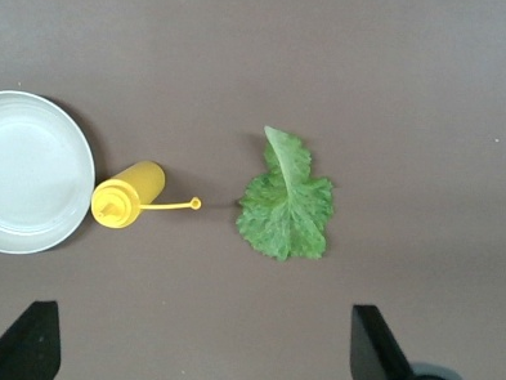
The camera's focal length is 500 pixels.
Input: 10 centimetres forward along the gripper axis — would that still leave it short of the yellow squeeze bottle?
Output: Yes
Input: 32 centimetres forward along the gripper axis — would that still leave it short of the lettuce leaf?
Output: Yes
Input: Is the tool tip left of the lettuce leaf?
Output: Yes
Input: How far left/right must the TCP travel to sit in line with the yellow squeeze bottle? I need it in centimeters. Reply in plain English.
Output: I'd say 9.4 centimetres left.
